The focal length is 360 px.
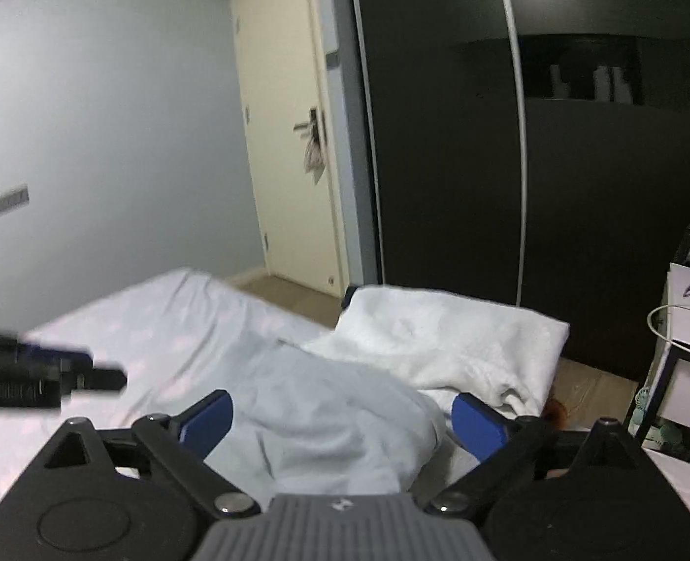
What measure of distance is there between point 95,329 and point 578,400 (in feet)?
5.62

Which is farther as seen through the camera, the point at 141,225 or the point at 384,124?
the point at 141,225

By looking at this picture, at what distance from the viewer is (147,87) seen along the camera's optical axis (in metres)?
1.84

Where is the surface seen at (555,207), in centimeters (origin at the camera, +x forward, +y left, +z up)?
(120.0, -78.6, 28.5)

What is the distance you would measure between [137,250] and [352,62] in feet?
5.37

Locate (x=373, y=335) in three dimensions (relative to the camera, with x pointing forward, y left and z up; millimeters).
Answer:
(462, -36, -70)

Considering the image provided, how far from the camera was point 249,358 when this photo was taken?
33.8 cm

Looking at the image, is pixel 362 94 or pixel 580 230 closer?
pixel 580 230

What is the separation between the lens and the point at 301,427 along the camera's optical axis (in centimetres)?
25.3

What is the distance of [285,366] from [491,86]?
54.46 inches

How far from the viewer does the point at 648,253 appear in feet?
3.14

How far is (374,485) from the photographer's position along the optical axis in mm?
212

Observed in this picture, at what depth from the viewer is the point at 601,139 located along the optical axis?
38.33 inches

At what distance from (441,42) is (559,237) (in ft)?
3.08

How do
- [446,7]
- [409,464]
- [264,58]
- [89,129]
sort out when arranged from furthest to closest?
[264,58] > [89,129] > [446,7] > [409,464]

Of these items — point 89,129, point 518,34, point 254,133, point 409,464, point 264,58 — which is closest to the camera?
point 409,464

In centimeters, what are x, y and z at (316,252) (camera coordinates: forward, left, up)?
(225.3, 17.4, 17.1)

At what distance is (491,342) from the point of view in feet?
1.36

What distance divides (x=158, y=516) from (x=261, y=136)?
8.191 ft

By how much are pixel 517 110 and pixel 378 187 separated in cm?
83.6

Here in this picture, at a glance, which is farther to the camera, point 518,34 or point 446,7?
point 446,7

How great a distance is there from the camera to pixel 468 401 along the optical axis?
114 mm

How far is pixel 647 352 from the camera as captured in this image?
1.03m
